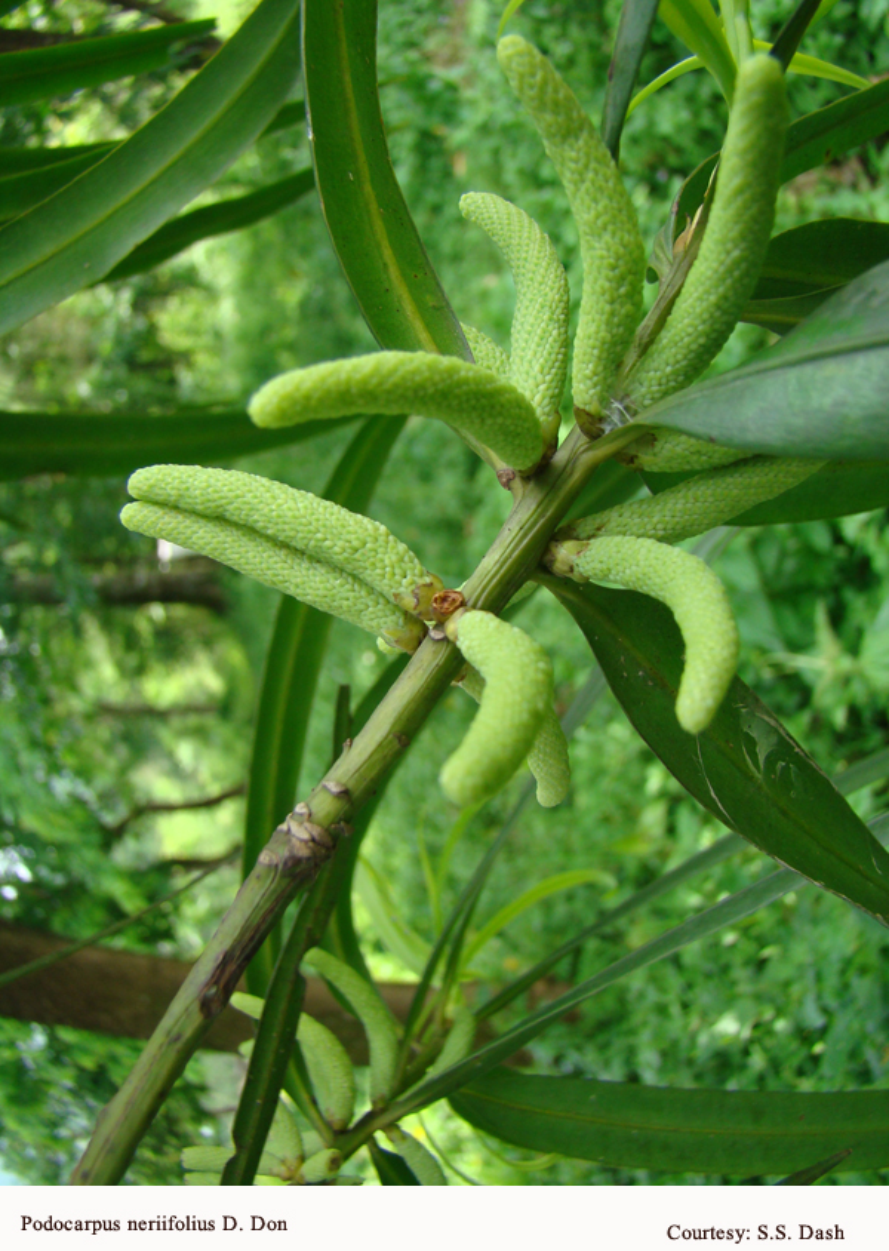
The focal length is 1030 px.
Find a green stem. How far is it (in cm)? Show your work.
Location: (332, 810)
Endpoints: (71, 1183), (623, 430)
Apparent size = sqrt((623 - 71)^2 + (1183 - 430)^2) = 934 px
True size ≈ 9.8 cm
Depth = focal length * true size / apparent size = 1030 * 9.8 / 934 = 10.8 cm
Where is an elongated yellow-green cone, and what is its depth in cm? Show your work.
Location: (591, 220)
Endpoints: (517, 36), (600, 412)
Apparent size = sqrt((600 - 517)^2 + (412 - 36)^2) = 385 px
True size ≈ 3.6 cm
Depth = focal length * true size / apparent size = 1030 * 3.6 / 385 = 9.6 cm
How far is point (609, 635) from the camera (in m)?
0.12
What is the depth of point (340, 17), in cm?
12.1
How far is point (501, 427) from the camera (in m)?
0.10
